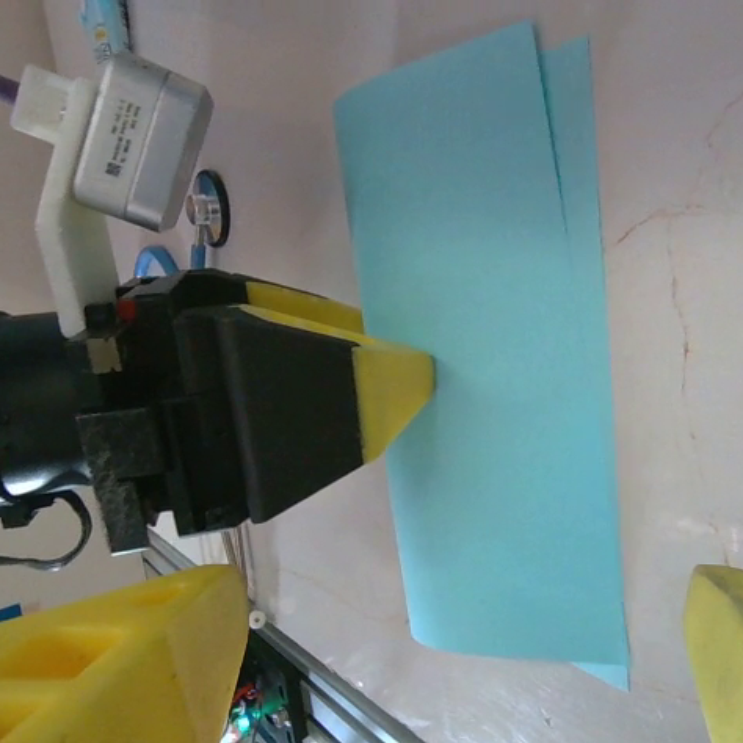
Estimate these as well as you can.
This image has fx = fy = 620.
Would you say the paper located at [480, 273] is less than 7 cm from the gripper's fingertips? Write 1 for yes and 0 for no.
0

